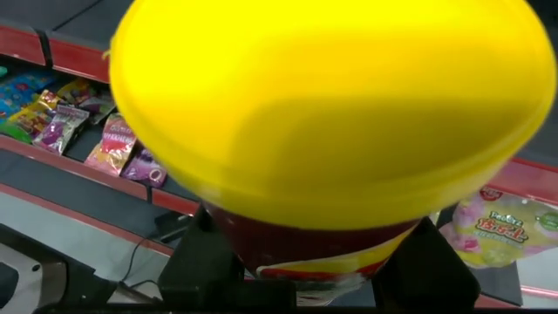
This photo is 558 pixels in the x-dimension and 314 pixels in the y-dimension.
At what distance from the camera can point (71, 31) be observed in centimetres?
39.8

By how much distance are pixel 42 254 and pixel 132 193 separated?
43.3cm

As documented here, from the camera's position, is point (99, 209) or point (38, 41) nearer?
point (38, 41)

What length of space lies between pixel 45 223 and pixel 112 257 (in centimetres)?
33.6

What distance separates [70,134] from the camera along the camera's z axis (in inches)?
31.32

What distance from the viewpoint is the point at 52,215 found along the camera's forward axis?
1.173 metres

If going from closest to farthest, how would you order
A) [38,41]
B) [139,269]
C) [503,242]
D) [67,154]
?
[38,41] < [503,242] < [67,154] < [139,269]

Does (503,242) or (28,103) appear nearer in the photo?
(503,242)

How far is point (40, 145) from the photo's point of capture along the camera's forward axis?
79.5cm

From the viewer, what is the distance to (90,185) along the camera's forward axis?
3.775 ft

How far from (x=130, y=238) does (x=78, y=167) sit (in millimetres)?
392

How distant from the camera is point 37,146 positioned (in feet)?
2.611

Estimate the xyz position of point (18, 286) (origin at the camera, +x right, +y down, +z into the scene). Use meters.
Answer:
(-0.278, 0.138, 0.315)

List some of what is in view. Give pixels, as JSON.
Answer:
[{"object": "red can", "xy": [331, 113]}]

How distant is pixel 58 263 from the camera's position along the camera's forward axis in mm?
338

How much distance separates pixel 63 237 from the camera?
1.135 m

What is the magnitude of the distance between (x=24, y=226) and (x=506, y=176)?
153.5 centimetres

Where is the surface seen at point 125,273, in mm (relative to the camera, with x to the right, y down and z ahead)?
(-553, 424, 1064)
